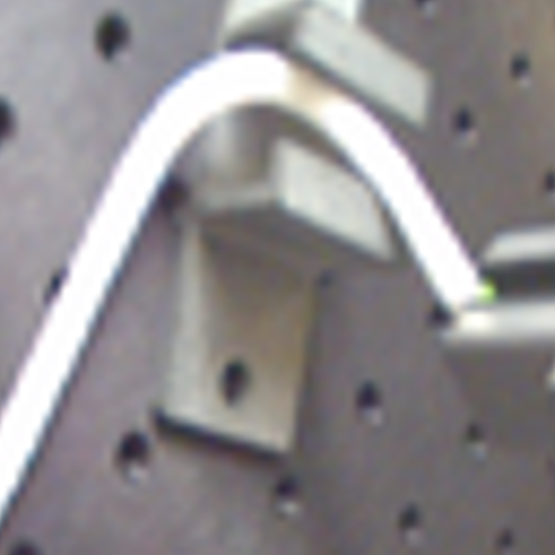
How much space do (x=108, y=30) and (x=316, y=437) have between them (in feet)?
0.241

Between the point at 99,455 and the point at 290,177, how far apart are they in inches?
1.94

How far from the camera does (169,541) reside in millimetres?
164

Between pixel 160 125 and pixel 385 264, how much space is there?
0.044 m

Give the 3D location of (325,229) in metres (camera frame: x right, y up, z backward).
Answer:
(0.008, 0.006, -0.151)

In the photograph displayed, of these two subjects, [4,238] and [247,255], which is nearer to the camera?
[4,238]

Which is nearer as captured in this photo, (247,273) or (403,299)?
(247,273)

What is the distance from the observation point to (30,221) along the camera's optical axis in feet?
0.486

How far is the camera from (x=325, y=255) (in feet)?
0.537

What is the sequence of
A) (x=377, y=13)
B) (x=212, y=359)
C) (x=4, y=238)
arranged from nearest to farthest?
(x=4, y=238)
(x=212, y=359)
(x=377, y=13)

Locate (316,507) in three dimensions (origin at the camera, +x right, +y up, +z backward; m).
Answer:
(0.008, -0.035, -0.185)

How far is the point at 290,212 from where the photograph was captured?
14.7cm

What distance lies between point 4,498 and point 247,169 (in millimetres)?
64

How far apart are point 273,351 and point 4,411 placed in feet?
0.175

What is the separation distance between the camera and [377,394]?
0.644 feet

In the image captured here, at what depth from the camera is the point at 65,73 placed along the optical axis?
152mm

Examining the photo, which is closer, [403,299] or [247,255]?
[247,255]

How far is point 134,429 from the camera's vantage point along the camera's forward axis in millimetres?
160

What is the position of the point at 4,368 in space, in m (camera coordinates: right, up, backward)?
(-0.045, -0.011, -0.145)

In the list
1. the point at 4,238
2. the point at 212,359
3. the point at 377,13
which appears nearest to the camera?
the point at 4,238

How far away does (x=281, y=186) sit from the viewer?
14.5 centimetres

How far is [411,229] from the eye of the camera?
0.152m

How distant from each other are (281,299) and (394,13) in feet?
0.191
